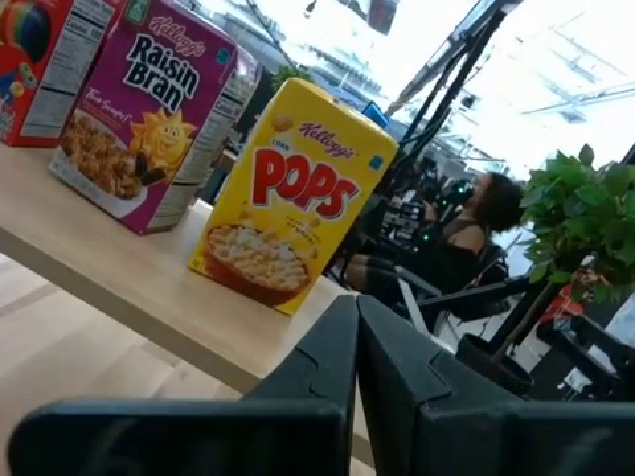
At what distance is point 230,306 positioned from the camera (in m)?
0.241

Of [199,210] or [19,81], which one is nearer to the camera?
[19,81]

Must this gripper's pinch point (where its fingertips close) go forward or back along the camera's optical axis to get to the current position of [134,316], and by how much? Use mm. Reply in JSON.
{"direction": "forward", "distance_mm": 81}

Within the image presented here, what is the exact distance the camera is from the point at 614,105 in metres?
4.026

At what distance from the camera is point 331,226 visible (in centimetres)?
25.5

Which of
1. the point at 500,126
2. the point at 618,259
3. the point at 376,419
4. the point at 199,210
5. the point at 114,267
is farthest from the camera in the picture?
the point at 500,126

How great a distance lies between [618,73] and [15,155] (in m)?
5.002

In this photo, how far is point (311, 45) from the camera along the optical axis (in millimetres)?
4650

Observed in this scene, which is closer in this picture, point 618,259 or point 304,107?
point 304,107

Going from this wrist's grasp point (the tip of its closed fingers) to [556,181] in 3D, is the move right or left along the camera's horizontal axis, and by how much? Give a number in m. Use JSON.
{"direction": "right", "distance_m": 0.312}

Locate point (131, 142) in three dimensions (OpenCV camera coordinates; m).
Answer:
(-0.107, -0.055, 0.246)

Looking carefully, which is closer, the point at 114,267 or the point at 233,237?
the point at 114,267

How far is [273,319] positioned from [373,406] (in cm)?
17.5

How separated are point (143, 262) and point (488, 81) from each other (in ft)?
14.925

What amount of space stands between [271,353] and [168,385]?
0.686 feet

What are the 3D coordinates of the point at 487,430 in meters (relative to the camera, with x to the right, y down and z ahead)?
(0.017, 0.019, 0.042)

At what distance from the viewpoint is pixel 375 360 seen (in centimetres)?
8.1

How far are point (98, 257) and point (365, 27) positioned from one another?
16.035 ft

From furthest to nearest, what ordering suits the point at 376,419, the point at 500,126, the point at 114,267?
the point at 500,126
the point at 114,267
the point at 376,419

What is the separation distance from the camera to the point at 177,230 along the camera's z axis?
0.299 meters

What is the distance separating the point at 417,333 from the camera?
0.082 meters

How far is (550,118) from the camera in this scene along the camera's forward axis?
415.2 centimetres

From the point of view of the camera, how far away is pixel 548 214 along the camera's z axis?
23.23 inches

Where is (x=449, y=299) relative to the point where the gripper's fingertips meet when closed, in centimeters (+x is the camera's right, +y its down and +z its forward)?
(22.5, 9.0, 65.3)

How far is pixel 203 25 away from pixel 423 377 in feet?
0.748

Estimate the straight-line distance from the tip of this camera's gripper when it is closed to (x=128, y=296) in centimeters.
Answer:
12.7

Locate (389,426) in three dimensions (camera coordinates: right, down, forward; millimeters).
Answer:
(12, 33, 73)
